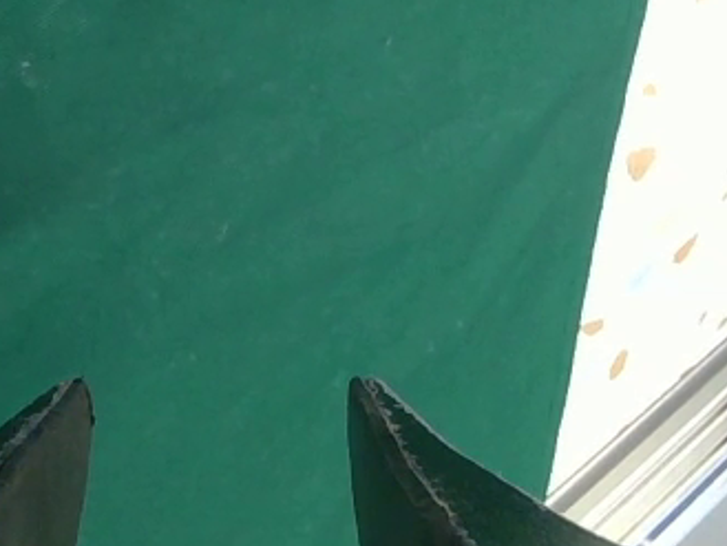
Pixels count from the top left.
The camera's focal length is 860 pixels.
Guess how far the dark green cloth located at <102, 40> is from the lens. 17.4 cm.
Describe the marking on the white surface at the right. Scattered orange-tan speckles
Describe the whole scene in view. A green, cloth-like surface fills most of the view, with a strip of bright white speckled surface along the right side. Two dark gripper fingers with worn edges reach in from the bottom, with nothing held between them. A pale, rail-like edge runs diagonally across the lower right corner.
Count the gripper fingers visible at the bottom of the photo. There are two gripper fingers.
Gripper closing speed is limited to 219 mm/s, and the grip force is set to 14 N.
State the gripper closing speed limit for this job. 219 mm/s
